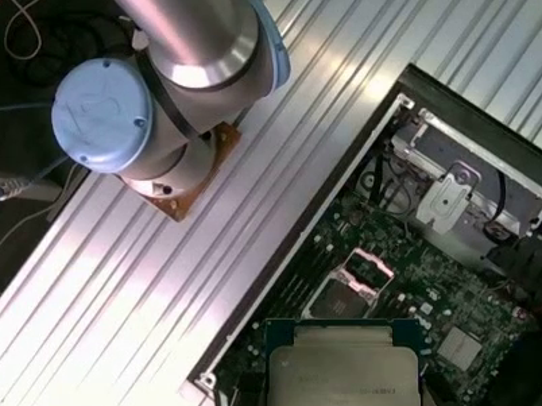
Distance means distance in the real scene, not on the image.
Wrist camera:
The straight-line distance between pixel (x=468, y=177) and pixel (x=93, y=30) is 57.3 inches.
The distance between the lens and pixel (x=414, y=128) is 24.4 inches.
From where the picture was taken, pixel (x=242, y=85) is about 20.9 inches away.
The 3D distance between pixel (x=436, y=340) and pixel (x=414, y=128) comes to 11.4 inches.
